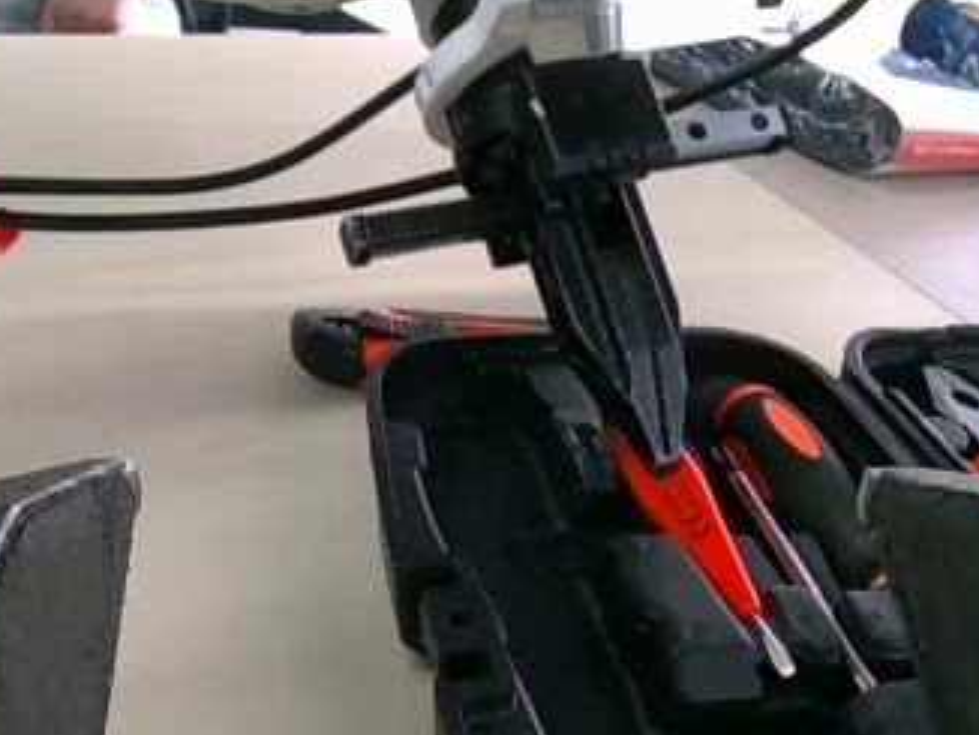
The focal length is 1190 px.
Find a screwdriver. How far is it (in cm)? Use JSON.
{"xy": [794, 469], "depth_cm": 30.8}
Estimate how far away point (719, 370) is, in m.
0.352
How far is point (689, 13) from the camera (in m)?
0.250
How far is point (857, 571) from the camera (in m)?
0.282
